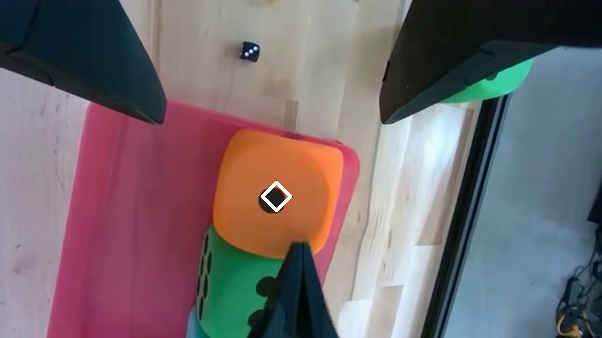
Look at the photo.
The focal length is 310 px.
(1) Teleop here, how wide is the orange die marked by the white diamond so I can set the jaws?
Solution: 7.8 cm.
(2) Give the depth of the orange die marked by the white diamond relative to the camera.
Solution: 19.8 cm.
